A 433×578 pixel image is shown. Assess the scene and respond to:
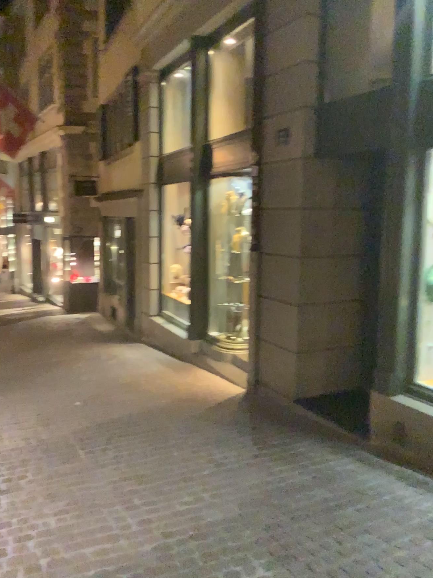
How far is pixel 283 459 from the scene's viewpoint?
13.2 feet

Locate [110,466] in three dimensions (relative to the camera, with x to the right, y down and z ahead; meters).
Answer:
(-0.79, 1.33, 3.96)

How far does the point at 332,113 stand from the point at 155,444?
333 cm

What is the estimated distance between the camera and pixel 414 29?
377cm

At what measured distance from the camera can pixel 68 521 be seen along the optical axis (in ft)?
10.3

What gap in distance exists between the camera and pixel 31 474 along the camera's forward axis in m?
3.86

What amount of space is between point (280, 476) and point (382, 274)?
67.2 inches

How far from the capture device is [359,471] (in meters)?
3.77

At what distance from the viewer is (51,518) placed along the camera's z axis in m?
3.19

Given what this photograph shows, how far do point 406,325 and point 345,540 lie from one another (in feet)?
5.77

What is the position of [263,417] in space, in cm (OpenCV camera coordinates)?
(44, 121, 498)

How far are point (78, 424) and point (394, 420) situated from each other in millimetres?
2799

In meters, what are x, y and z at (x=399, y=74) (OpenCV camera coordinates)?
(1.39, -1.63, 3.94)

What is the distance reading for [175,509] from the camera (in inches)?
129

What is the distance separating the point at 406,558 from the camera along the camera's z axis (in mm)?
2730

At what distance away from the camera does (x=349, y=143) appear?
15.1 ft

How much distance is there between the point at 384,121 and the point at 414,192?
0.70 metres

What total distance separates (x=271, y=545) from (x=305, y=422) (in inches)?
79.7
